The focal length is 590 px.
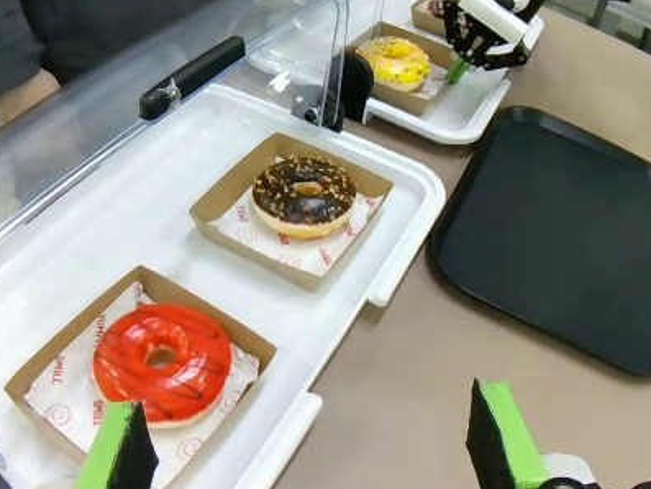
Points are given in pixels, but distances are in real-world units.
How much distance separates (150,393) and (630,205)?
1.848 ft

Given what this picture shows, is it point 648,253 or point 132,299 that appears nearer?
point 132,299

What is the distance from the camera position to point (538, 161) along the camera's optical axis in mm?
664

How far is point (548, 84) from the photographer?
798 mm

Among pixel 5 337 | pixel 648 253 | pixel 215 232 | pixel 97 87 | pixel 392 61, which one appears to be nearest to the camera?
pixel 97 87

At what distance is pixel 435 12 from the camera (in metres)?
0.83

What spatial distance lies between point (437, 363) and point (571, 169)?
0.34m

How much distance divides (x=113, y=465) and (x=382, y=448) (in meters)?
0.32

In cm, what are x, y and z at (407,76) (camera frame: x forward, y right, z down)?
(69.1, 10.0, -20.1)

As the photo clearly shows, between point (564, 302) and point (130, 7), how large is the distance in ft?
1.86

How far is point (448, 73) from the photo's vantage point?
743 mm

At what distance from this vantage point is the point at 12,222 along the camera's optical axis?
0.852 feet

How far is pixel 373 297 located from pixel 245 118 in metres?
0.27

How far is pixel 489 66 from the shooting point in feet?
2.29

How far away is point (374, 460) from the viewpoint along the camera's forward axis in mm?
396

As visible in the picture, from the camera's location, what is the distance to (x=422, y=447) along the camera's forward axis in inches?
16.06

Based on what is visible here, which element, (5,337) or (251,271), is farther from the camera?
(251,271)

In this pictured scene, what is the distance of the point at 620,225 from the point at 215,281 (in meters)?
0.44

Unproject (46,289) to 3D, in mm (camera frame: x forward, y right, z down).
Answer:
(443, -224, 38)

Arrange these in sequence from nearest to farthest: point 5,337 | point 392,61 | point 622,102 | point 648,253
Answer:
point 5,337
point 648,253
point 392,61
point 622,102

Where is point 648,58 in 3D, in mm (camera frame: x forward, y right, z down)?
(951, 603, -335)

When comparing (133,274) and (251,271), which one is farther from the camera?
(251,271)

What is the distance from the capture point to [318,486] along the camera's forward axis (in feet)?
1.24
